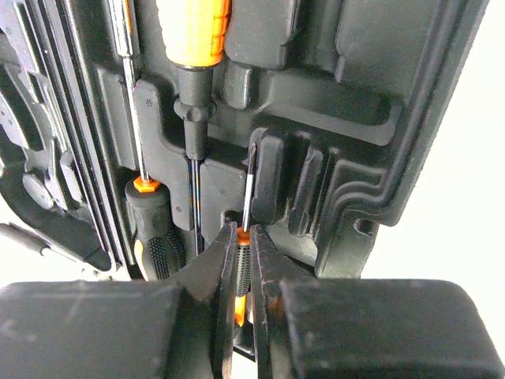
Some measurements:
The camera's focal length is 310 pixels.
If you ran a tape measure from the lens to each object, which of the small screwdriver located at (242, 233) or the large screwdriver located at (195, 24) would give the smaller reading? the large screwdriver
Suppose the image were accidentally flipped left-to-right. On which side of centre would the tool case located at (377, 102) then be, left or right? left
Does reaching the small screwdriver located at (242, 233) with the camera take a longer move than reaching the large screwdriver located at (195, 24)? yes
